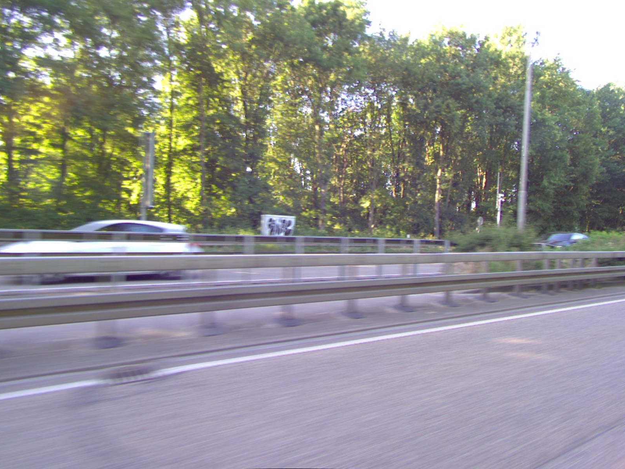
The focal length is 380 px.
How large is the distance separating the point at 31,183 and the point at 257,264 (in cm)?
1836

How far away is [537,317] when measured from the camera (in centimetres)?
735

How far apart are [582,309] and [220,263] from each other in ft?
25.2

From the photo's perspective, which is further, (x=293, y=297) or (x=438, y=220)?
(x=438, y=220)

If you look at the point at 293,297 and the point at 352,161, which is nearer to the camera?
the point at 293,297

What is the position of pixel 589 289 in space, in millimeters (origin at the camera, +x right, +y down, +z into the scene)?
(7728, 1461, 11118)

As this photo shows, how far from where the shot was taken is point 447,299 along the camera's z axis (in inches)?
329

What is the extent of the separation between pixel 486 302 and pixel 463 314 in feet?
4.14

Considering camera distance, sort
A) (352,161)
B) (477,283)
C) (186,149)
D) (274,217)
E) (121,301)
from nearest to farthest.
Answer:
(121,301)
(477,283)
(274,217)
(186,149)
(352,161)

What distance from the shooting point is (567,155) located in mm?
44740

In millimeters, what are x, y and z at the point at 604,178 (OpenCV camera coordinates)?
(35770, -6673, 49010)

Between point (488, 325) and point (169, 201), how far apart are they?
24107 mm

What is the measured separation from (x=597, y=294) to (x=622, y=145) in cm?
4525

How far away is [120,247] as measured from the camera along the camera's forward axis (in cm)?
877

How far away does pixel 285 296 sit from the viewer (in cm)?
583

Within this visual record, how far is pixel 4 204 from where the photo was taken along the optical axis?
57.8 feet

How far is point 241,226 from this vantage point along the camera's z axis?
25.0m

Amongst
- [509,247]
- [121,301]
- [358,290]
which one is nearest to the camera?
[121,301]

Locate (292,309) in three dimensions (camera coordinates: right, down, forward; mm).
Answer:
(-364, 1294, 6922)

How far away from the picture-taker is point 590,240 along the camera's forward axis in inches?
633

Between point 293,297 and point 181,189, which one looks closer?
point 293,297

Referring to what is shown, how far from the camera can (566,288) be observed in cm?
1105

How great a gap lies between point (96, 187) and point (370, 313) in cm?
1848
